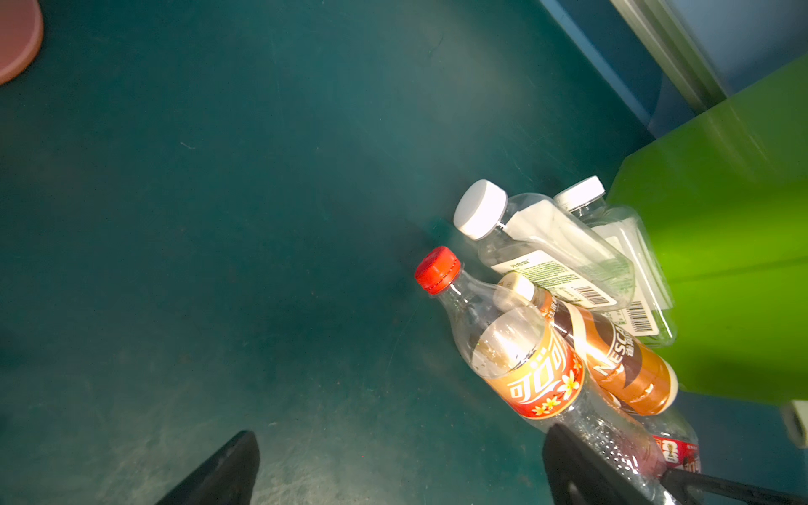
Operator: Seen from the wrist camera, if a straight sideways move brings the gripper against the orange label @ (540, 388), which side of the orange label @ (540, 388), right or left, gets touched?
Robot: left
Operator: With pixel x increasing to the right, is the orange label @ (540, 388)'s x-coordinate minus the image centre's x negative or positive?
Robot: positive
